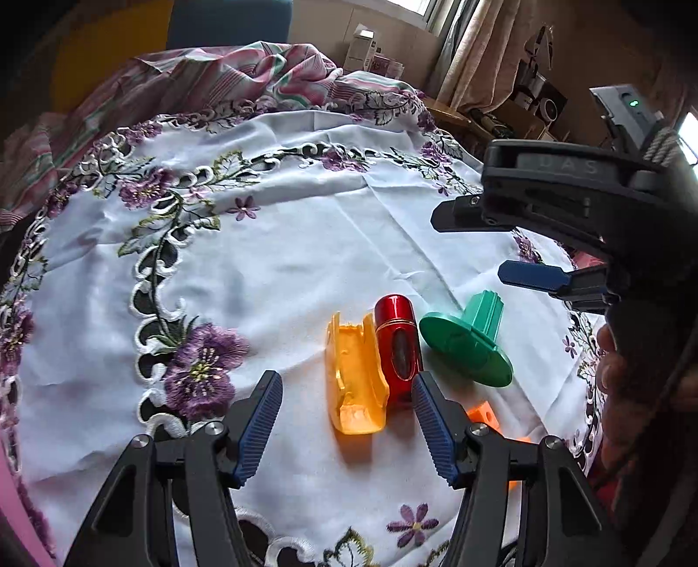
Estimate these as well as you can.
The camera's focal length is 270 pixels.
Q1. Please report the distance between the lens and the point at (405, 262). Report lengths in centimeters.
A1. 22 cm

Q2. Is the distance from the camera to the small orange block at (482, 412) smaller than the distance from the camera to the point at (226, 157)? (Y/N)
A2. Y

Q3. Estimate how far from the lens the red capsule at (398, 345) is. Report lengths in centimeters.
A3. 15 cm

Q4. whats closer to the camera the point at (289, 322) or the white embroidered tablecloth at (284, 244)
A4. the point at (289, 322)

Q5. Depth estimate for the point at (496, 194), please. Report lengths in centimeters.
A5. 8 cm

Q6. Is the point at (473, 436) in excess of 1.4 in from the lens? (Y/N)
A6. Y

